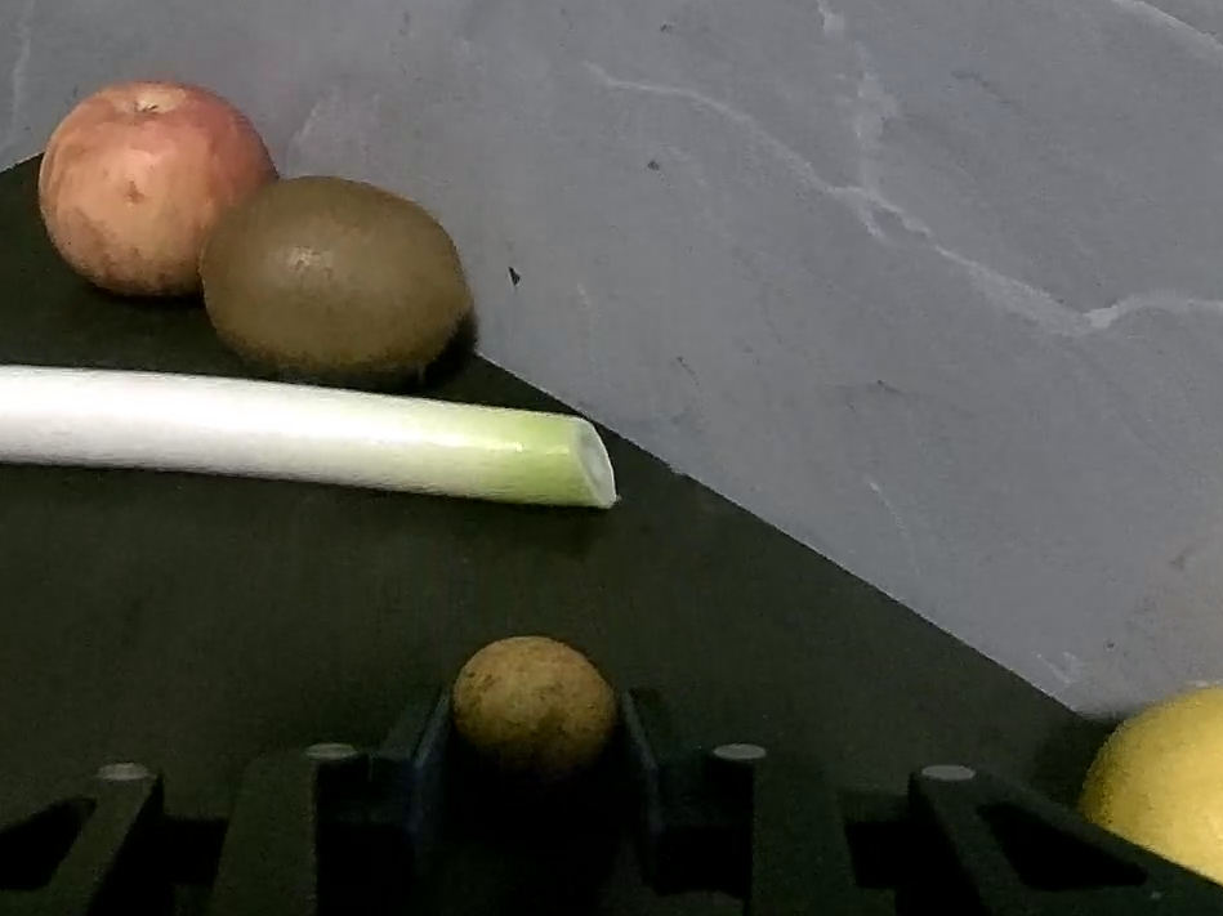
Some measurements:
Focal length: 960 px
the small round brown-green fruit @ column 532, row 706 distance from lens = 15 centimeters.
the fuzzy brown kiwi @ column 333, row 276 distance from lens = 21 centimeters.
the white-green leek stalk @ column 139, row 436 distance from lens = 20 centimeters.
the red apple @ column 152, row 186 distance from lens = 22 centimeters.
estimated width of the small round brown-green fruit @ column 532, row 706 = 3 centimeters.
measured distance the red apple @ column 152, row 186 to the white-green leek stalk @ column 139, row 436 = 7 centimeters.
